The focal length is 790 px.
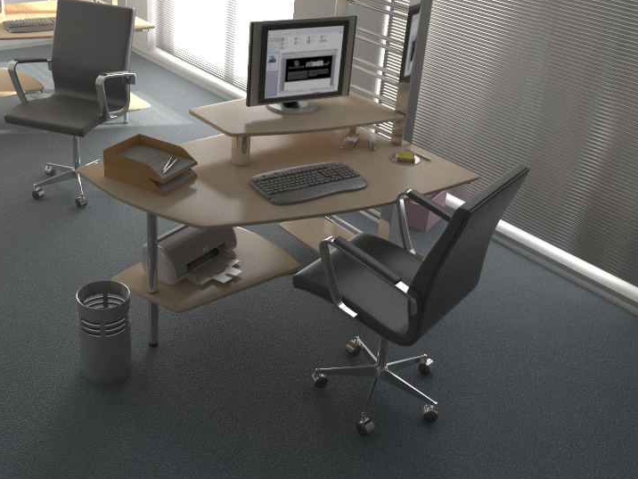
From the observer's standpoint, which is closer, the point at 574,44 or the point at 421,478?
the point at 421,478

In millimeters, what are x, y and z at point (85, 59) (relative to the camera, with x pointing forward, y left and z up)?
(4482, 1352, 1044)

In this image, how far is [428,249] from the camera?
4.40m

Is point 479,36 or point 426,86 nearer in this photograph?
point 479,36

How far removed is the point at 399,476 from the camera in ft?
9.57

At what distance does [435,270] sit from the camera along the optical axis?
264 centimetres

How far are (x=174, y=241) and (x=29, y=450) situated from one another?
3.32 feet

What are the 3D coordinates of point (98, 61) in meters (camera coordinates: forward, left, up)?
(4.47, 1.27, 1.02)

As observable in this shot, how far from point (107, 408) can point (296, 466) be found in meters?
0.77

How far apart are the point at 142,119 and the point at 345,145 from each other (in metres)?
2.53

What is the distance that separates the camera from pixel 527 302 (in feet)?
13.2

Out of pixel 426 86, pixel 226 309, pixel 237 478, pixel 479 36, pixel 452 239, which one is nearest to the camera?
pixel 452 239

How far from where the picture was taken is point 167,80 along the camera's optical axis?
6.53 metres

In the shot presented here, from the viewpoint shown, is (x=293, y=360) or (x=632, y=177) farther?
(x=632, y=177)

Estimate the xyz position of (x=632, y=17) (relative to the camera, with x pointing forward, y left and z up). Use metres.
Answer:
(3.70, -1.44, 1.03)

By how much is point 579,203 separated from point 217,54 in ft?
10.9

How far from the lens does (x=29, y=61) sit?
4.33 metres

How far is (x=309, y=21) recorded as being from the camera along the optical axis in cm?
341

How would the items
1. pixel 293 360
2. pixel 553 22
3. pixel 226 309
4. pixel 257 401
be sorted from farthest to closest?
pixel 553 22 → pixel 226 309 → pixel 293 360 → pixel 257 401

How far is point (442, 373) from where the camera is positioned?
3.46 meters

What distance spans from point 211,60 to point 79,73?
2.00 metres

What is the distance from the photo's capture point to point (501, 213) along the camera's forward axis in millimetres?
2911

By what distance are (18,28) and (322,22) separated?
8.13ft
